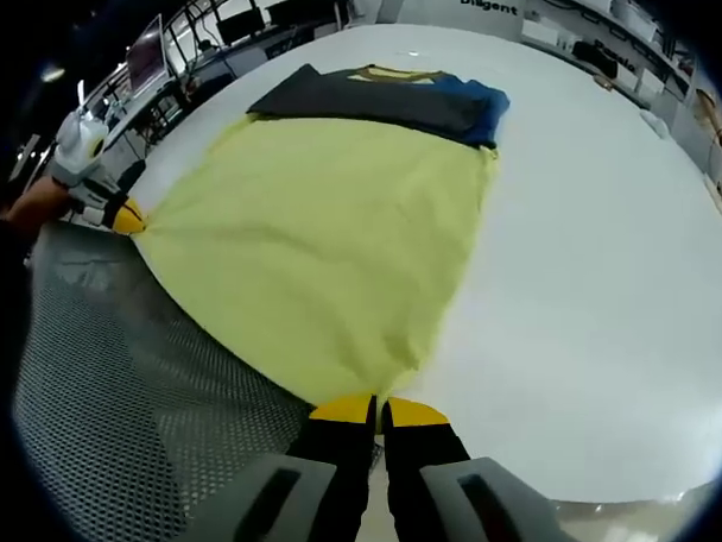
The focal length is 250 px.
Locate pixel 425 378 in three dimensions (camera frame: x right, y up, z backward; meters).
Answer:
(0.034, -0.057, -0.122)

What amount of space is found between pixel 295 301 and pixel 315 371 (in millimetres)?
45

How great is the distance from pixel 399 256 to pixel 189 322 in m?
0.17

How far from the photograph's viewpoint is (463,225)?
160mm

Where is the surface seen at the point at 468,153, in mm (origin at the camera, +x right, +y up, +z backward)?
(95, 107, -194)

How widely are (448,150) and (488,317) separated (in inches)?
6.01

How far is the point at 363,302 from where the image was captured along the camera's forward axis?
0.14 m

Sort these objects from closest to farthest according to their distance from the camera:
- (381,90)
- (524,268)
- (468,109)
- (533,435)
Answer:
(533,435) < (524,268) < (468,109) < (381,90)

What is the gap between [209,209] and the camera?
0.21 metres

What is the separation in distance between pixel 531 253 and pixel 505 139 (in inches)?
5.49

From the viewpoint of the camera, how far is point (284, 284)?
0.512ft

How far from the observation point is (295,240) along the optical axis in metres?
0.17

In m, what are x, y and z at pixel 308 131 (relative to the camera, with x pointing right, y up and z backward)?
(-0.060, 0.157, -0.247)

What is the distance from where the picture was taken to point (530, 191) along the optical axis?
0.547ft

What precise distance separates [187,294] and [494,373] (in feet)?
0.75

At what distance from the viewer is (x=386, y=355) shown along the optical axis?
0.13 metres

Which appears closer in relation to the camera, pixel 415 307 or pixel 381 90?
pixel 415 307

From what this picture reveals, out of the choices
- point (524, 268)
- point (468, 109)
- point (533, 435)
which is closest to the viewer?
point (533, 435)

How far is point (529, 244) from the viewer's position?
147 mm

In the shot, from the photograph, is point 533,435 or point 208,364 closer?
point 533,435

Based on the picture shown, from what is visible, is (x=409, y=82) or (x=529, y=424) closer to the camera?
(x=529, y=424)

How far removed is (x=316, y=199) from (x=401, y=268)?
88 mm

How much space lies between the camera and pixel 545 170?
17.6 cm
